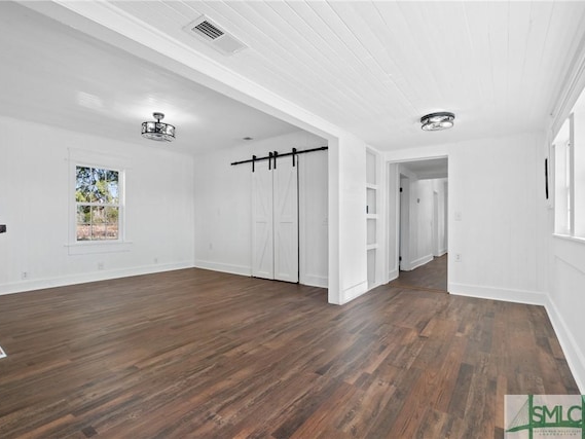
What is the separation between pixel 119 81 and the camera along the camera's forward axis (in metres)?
3.36

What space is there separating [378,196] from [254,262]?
282cm

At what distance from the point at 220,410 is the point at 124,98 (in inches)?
148

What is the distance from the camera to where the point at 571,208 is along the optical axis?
2772 millimetres

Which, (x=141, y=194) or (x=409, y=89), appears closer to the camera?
(x=409, y=89)

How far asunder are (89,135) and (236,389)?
18.6 ft

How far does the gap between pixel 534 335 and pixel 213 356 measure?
321cm

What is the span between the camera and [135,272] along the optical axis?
644cm

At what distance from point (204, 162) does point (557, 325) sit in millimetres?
6848

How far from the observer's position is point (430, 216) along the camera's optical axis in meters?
10.1

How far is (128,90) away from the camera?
3.60 meters

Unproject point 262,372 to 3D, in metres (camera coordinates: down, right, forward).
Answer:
(1.20, -0.24, 2.39)

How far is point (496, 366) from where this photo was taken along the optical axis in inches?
101

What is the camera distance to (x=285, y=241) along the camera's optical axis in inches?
235

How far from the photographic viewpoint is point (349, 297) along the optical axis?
4.55m

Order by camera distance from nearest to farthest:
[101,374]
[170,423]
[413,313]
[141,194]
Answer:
[170,423] < [101,374] < [413,313] < [141,194]

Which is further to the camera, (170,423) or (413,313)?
(413,313)

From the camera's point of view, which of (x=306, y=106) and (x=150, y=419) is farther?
(x=306, y=106)

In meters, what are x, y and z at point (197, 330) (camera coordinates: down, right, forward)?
(1.20, -1.03, 3.29)

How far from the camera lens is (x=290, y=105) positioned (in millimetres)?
3363

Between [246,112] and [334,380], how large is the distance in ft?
11.9

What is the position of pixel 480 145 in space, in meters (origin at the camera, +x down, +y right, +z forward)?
(-1.15, 2.92, 4.90)

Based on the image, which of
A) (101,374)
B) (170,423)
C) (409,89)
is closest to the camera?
(170,423)
